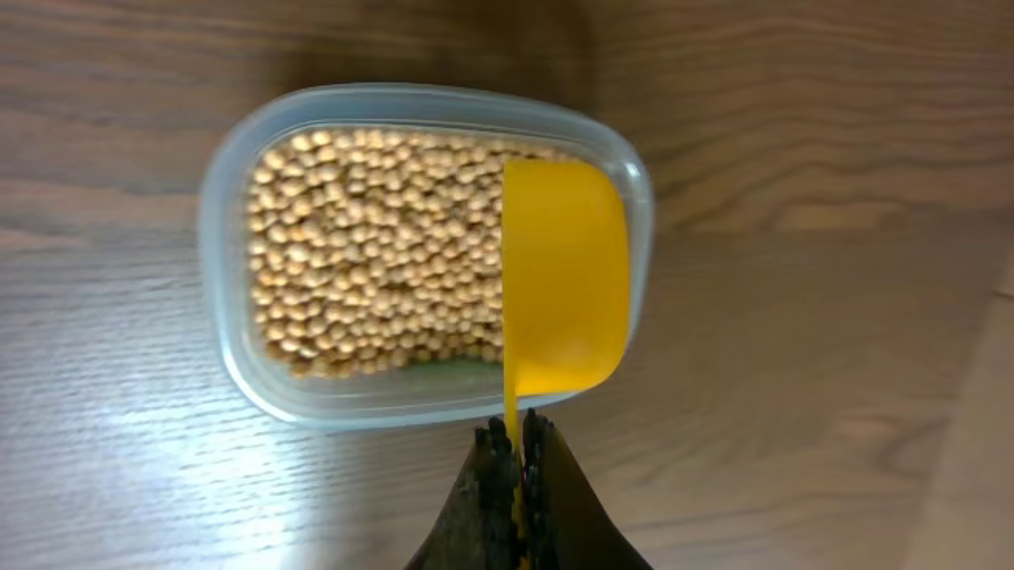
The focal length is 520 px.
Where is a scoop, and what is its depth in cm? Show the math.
Position in the image: (564, 222)
Opposite edges: (504, 303), (628, 303)
Apparent size = 628 - 504 = 124 px
Real size ≈ 2.5 cm
Distance = focal length * real size / apparent size = 520 * 2.5 / 124 = 10.5 cm
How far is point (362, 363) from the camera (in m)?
0.201
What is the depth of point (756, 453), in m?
0.391
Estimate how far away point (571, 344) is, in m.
0.098
